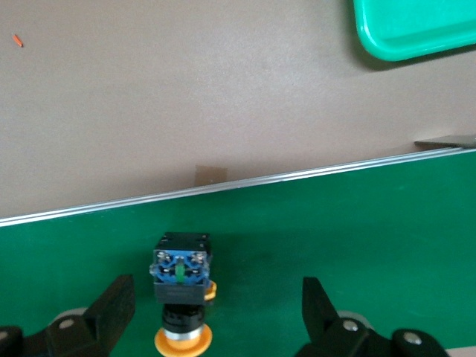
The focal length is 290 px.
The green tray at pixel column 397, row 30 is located 247 millimetres from the end effector's fingertips.
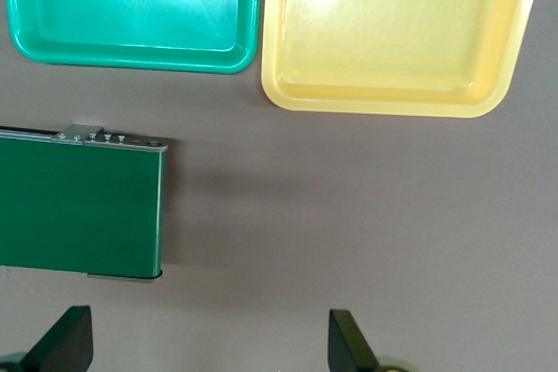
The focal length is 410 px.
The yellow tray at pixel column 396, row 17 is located 386 millimetres from the end effector's fingertips.
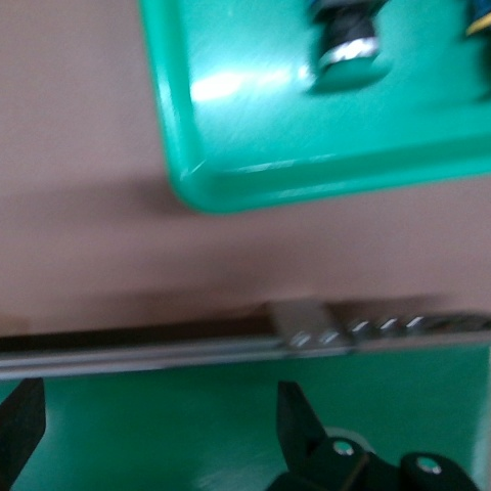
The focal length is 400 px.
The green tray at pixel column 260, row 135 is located 161 millimetres from the end effector's fingertips.
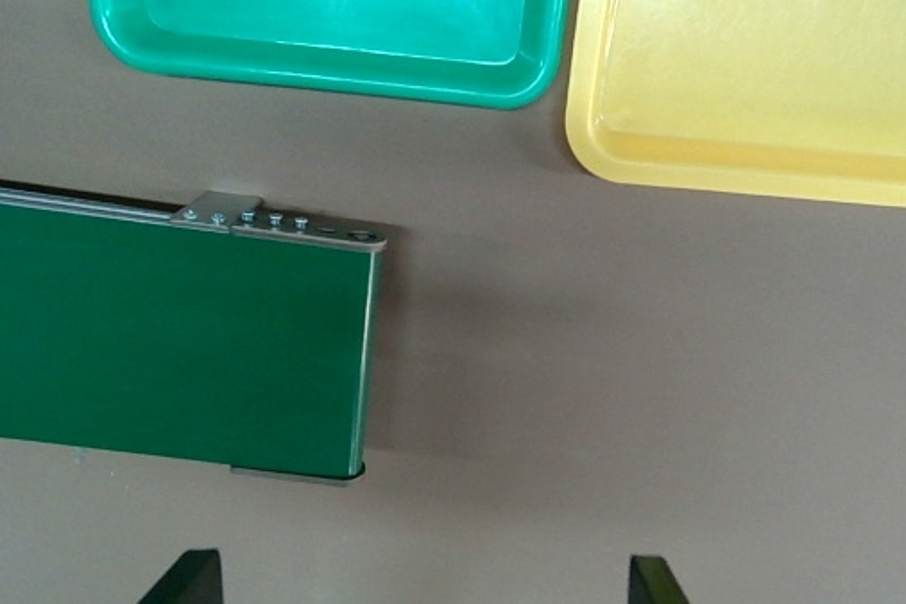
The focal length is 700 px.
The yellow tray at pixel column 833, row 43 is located 381 millimetres from the end effector's fingertips.
